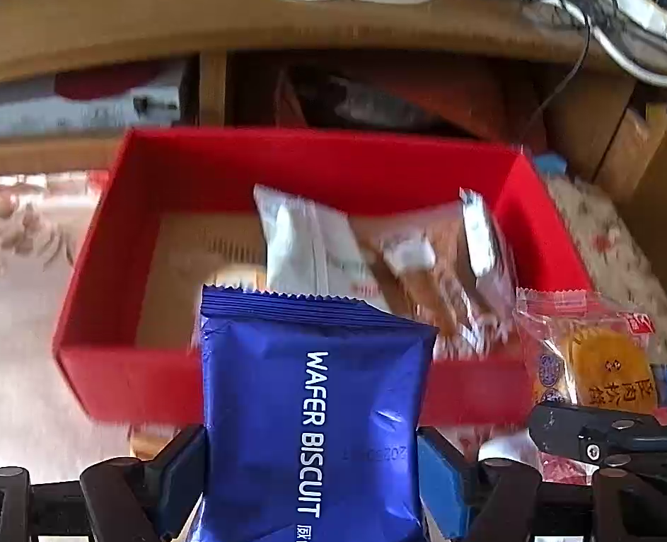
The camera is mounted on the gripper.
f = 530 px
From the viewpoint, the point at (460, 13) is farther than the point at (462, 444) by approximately 5 inches.
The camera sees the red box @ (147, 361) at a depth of 9 inches.
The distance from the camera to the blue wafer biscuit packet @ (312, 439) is 6 inches.
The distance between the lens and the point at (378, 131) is 21 inches.
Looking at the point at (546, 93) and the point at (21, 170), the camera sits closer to the point at (21, 170).
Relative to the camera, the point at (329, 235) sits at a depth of 13 inches.
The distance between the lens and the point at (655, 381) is 7 inches.
